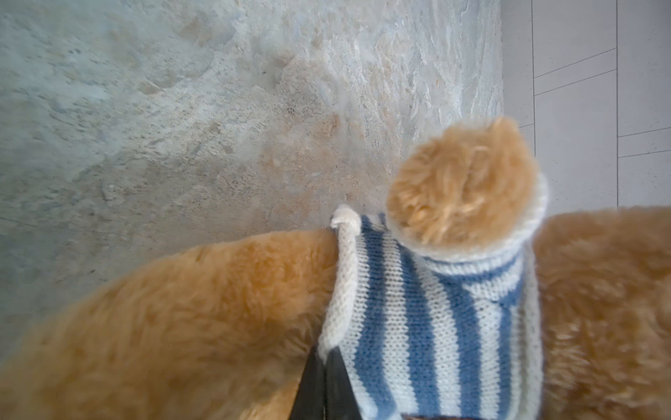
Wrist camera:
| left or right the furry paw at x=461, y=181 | Right. |
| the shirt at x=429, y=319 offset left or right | Right 3.9cm. |
